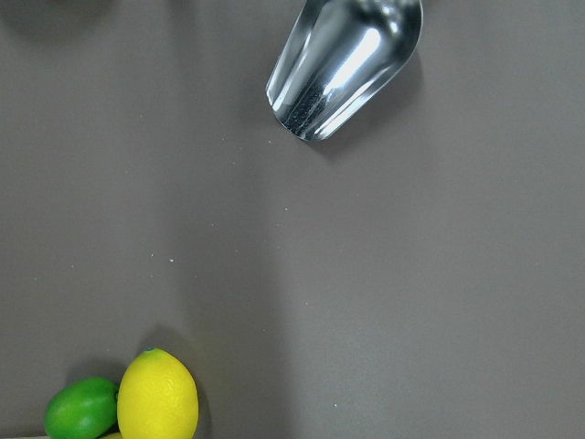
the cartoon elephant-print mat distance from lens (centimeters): Not in the image.
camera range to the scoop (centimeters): 35.7
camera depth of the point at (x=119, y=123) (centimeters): 40.6
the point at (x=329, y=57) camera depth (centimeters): 35.8
